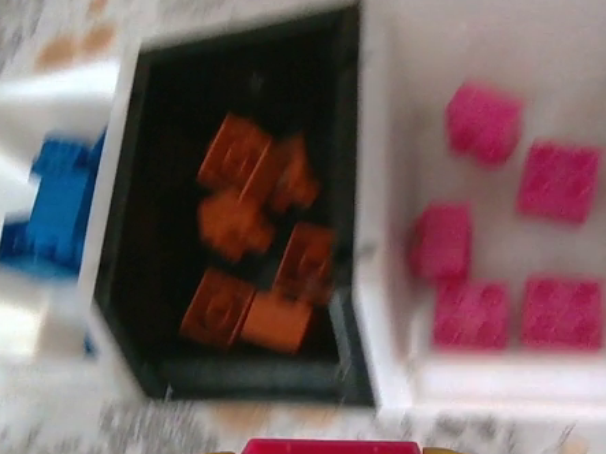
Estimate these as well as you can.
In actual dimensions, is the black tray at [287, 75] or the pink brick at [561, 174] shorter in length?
the pink brick
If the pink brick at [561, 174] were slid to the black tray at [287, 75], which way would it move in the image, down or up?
up
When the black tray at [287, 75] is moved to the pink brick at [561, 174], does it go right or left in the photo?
right
